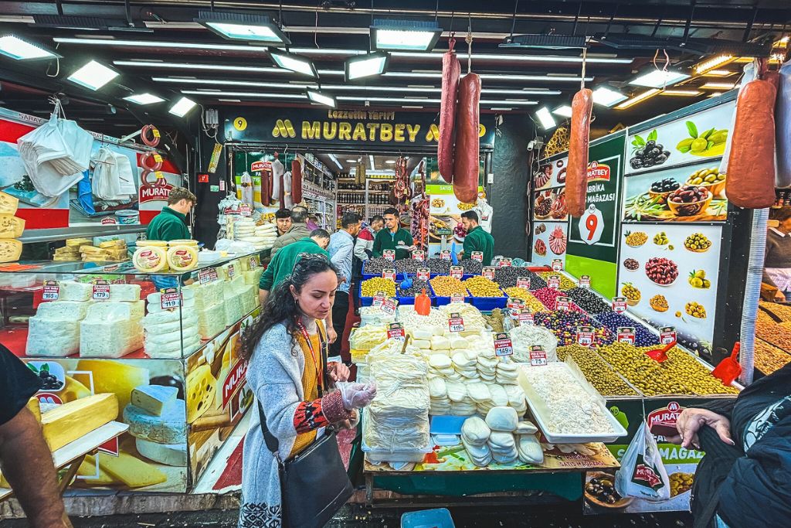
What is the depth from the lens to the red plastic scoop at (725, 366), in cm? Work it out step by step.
Edge pixels: (740, 343), (713, 376)
Physical size parallel to the image plane ≈ 33.8 cm
Size in pixels = √((740 − 713)² + (376 − 343)²) = 43 px
Focal length ≈ 360 px
Depth = focal length × physical size / size in pixels = 360 × 33.8 / 43 = 283.0 cm
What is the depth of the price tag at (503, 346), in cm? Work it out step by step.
Edge pixels: (503, 332), (503, 356)
Physical size parallel to the image plane ≈ 17.0 cm
Size in pixels = 356 − 332 = 24 px
Depth = focal length × physical size / size in pixels = 360 × 17.0 / 24 = 255.0 cm
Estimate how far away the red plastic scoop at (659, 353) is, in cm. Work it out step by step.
Edge pixels: (646, 355), (677, 343)
Physical size parallel to the image plane ≈ 28.3 cm
Size in pixels = √((677 − 646)² + (355 − 343)²) = 33 px
Depth = focal length × physical size / size in pixels = 360 × 28.3 / 33 = 308.7 cm
